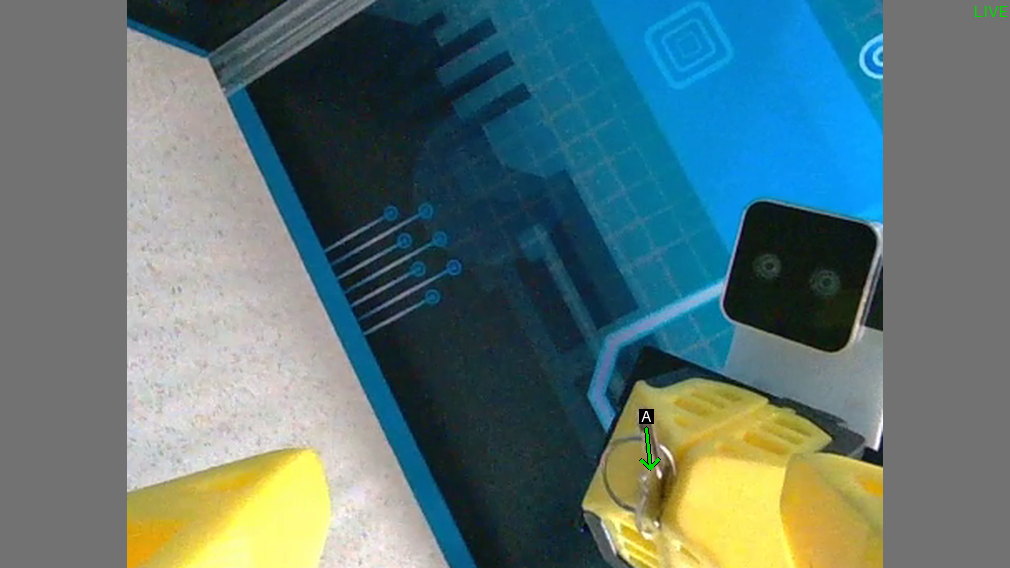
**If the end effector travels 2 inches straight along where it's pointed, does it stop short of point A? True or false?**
False

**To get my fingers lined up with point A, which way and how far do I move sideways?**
Right 0.8 inches

